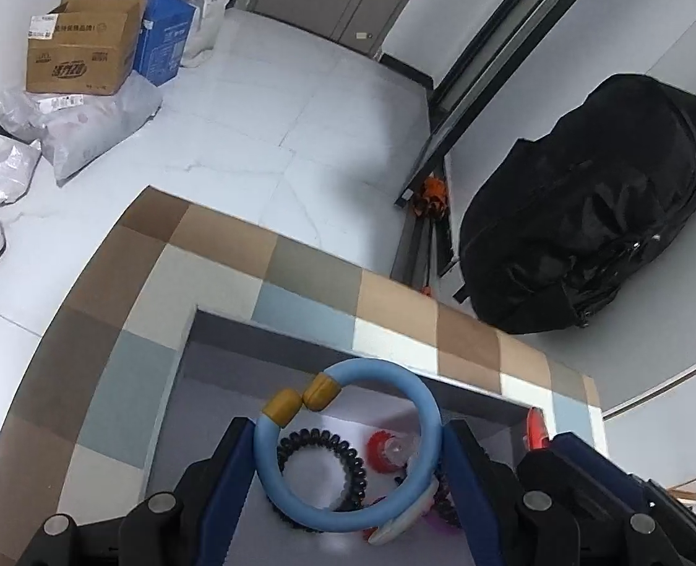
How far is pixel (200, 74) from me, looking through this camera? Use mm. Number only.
1149
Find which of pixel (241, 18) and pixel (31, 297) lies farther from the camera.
pixel (241, 18)
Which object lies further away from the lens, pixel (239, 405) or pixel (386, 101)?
pixel (386, 101)
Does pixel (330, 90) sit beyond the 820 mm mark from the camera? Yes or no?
yes
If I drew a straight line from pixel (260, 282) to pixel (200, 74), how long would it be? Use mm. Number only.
1285
